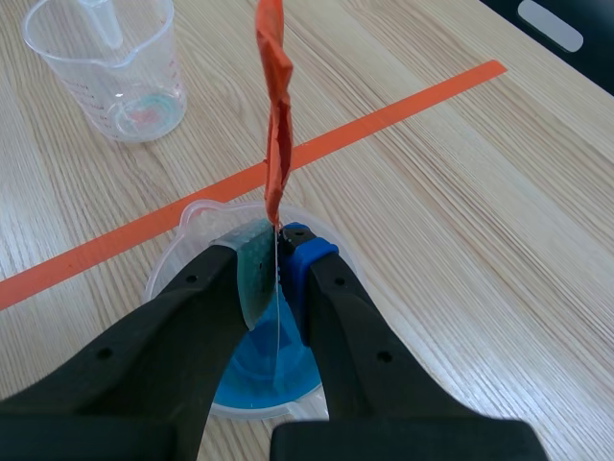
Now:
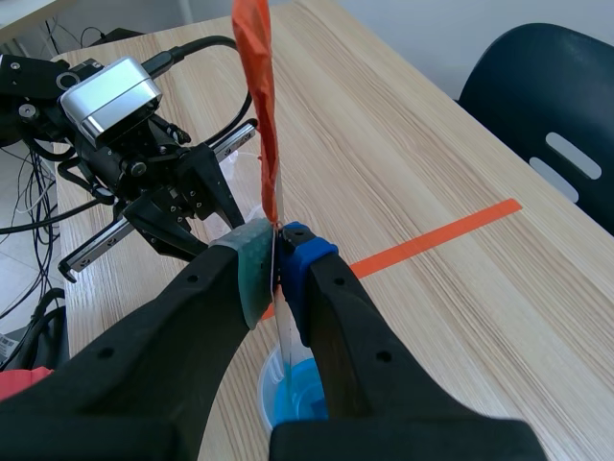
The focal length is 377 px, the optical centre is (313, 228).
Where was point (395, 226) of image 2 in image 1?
[351, 97]
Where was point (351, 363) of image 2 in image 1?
on the gripper
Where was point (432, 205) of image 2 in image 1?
[396, 70]
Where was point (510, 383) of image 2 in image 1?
[514, 275]
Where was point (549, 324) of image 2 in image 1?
[553, 200]
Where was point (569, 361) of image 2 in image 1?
[581, 242]
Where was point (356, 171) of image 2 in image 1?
[295, 35]
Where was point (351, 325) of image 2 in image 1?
on the gripper
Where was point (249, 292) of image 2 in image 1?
on the gripper
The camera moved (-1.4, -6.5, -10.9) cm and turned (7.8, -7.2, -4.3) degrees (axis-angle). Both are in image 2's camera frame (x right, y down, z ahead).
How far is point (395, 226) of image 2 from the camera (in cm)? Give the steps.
Match in image 1: (351, 97)
Lens distortion: small
Corrected for the turn = (351, 97) rotated by (-7.8, 7.2, 4.3) degrees = (405, 155)
Shift in y = 155 - 226 = -71 px
Pixels from centre = 155 - 228 = -73 px
Depth = (focal length * move down - pixels from centre * move ahead) / shift = (377 * (-6.5) - (-73) * (-10.9)) / (-71) = (-2450.5 - 795.7) / (-71) = -3246.2 / (-71) = 45.7 cm
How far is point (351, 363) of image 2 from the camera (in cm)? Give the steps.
Match in image 1: it moves with the camera, so can't triangulate
Depth ≈ 6.5 cm
